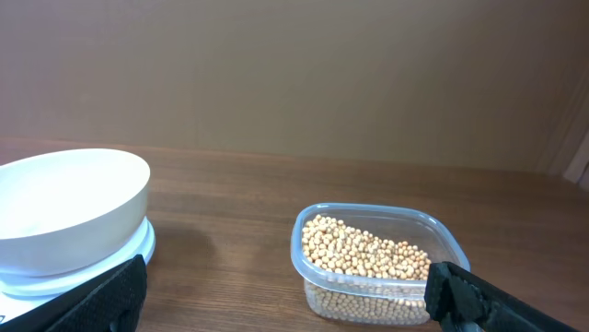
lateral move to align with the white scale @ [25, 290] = 0.233 metres to the left.
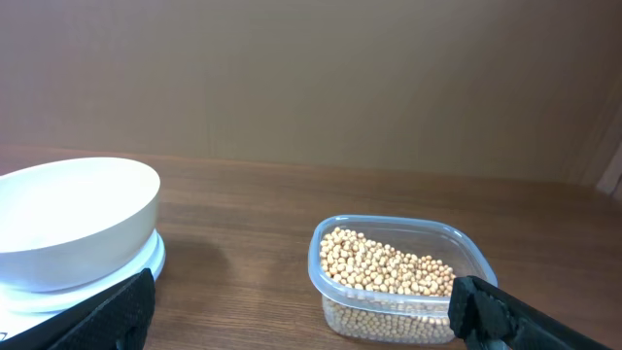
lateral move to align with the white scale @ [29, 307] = 0.232 metres to the left.
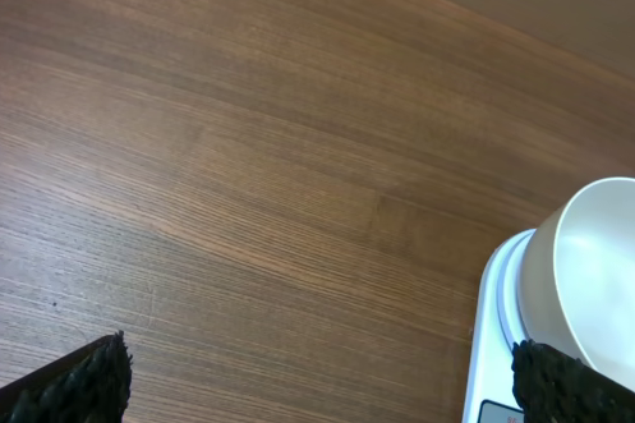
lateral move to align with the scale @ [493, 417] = 0.117 metres to the right.
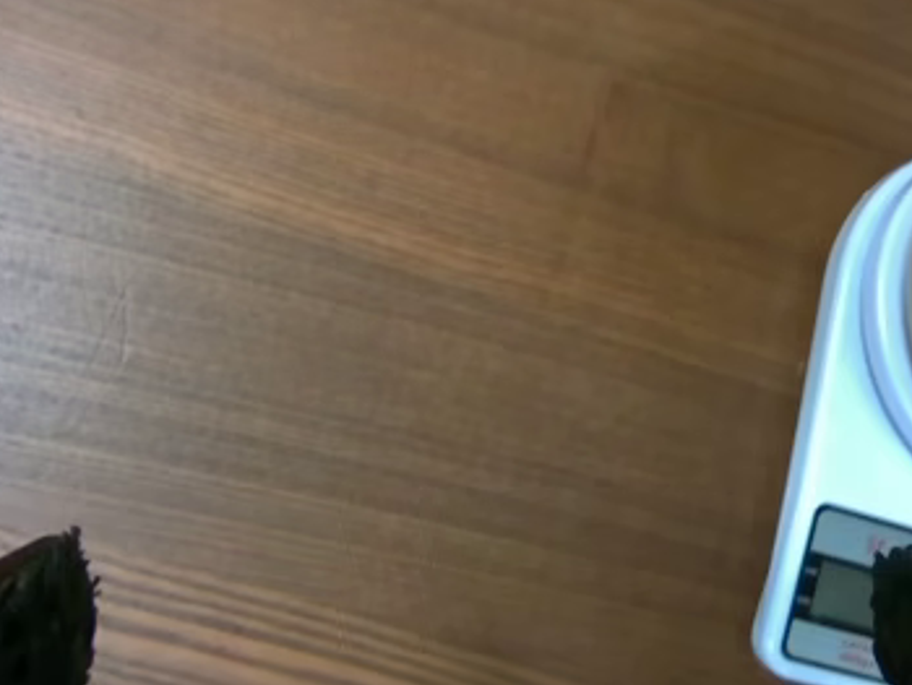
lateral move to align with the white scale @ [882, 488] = 0.135 metres to the right.
